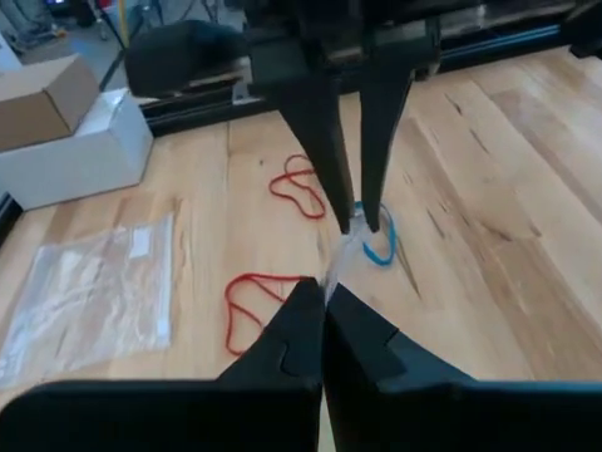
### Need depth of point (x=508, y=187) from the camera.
37.3 centimeters

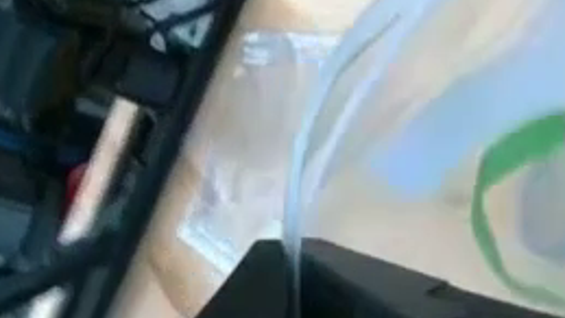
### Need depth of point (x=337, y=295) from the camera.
8.3 centimeters

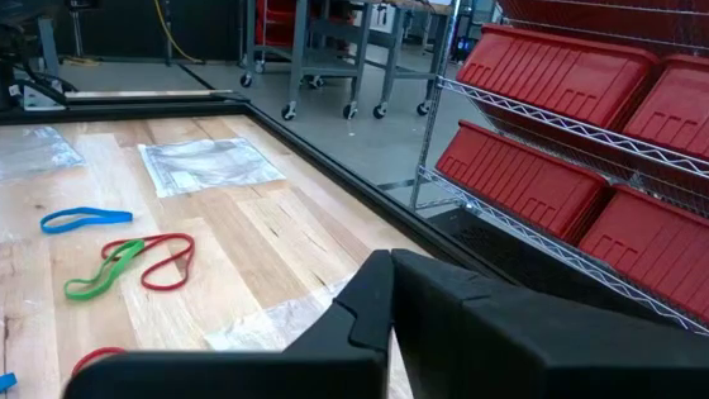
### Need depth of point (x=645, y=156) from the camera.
92.2 centimeters

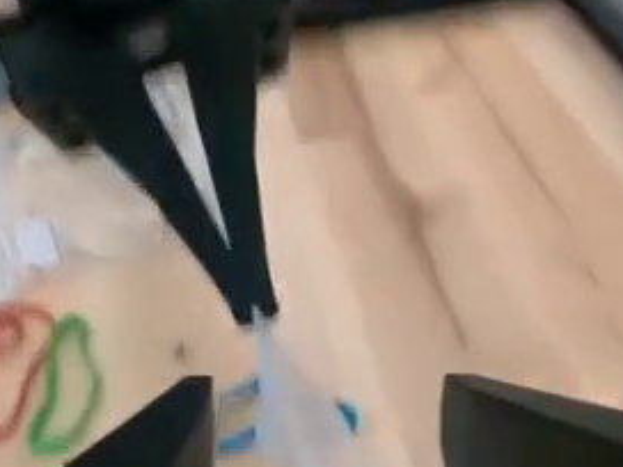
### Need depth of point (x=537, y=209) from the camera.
43.5 centimeters

